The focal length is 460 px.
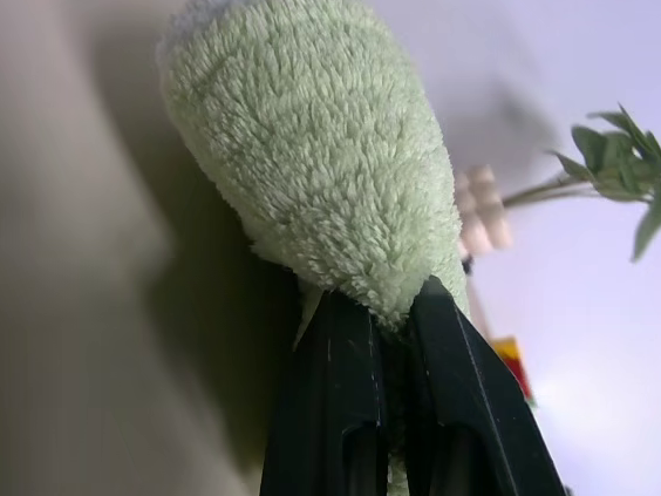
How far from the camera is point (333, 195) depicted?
0.231ft

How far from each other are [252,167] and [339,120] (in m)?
0.016

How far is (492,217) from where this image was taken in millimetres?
507

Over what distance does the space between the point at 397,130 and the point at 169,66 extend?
39 mm

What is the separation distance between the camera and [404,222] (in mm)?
73

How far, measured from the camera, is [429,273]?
2.96 inches

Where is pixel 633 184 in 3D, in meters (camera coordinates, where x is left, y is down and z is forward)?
(-0.303, -0.064, 0.454)

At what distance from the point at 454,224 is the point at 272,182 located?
35mm

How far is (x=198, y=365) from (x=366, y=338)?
3.6 cm

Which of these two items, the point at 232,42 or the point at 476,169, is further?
the point at 476,169

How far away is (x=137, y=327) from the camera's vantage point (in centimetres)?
7.8

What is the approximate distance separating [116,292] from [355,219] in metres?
0.042

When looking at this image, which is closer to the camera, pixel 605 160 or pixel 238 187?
pixel 238 187

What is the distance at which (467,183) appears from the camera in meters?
0.526

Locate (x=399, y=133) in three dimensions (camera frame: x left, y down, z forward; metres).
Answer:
(-0.011, -0.019, 0.077)

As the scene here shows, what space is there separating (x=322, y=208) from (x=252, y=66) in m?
0.026

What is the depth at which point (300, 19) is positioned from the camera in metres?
0.076

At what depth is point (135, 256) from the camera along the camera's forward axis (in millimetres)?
83

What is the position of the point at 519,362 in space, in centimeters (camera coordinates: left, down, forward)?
(-25.8, 15.6, 62.6)

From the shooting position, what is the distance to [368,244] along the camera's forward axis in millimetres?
70

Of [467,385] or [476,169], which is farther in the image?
[476,169]
